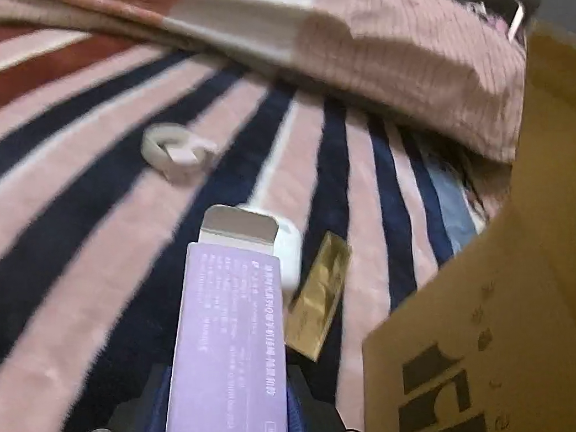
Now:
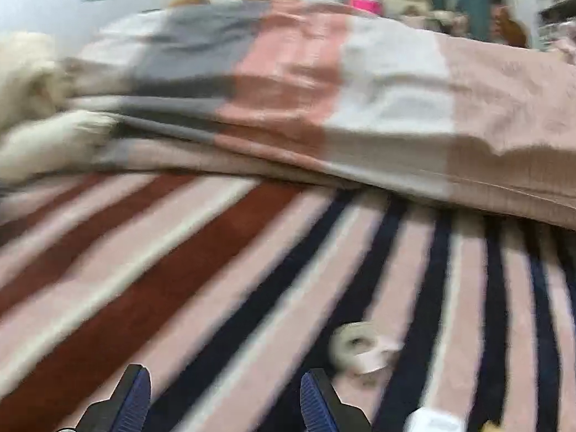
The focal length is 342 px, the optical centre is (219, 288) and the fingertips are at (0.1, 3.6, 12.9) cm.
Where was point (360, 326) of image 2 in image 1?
[176, 128]
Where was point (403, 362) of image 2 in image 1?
[223, 171]
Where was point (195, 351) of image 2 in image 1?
out of view
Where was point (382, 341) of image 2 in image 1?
[198, 141]
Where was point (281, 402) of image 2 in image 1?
[75, 188]
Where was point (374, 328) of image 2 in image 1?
[190, 130]
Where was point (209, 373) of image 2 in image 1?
out of view
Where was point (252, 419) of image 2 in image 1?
[35, 208]
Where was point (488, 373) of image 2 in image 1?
[324, 201]
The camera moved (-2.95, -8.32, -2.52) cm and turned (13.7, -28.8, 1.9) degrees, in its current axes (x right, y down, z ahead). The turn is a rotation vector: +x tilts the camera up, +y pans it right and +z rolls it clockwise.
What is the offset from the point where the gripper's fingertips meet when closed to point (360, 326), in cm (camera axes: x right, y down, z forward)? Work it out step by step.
Same point in image 1: (176, 128)
Lens distortion: too large to triangulate
Depth: about 24.2 cm
Right of the camera: about 10.7 cm
Down from the camera: about 2.9 cm
From the fingertips = (right, down, depth) - fingertips = (10.7, 2.9, 24.2) - (0.1, 3.6, 12.9) = (10.6, -0.7, 11.3) cm
Would closing now pinch that exact spot? no
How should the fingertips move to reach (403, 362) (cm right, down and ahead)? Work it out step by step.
Same point in image 1: (223, 171)
Lens distortion: too large to triangulate
Depth: about 22.6 cm
Right of the camera: about 13.8 cm
Down from the camera: about 5.6 cm
From the fingertips = (right, down, depth) - fingertips = (13.8, 5.6, 22.6) - (0.1, 3.6, 12.9) = (13.7, 2.0, 9.7) cm
Would closing now pinch that exact spot? no
